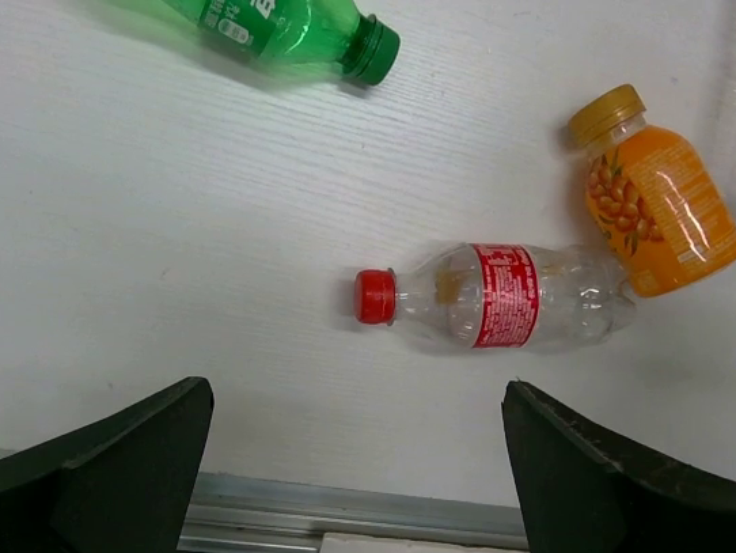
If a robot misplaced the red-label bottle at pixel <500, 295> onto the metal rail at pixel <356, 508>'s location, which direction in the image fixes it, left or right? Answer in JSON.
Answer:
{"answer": "right"}
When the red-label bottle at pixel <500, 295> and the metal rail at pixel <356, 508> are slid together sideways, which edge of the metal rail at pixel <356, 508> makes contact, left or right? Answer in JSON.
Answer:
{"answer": "right"}
